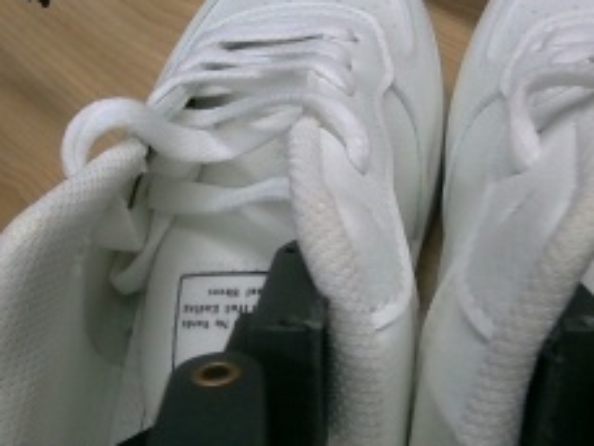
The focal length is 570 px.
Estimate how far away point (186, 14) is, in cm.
27.5
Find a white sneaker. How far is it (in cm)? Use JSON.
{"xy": [300, 53], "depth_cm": 13.4}
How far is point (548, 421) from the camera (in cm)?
7.6
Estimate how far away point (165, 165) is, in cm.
11.4
